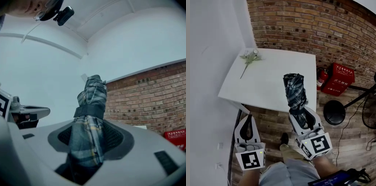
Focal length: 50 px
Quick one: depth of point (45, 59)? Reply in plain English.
55.7 centimetres.

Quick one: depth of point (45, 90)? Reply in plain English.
54.0 centimetres.

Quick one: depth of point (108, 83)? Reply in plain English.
105.2 centimetres.

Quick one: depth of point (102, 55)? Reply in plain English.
98.6 centimetres.

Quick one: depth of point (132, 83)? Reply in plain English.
76.6 centimetres.

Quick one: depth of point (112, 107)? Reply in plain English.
95.0 centimetres.

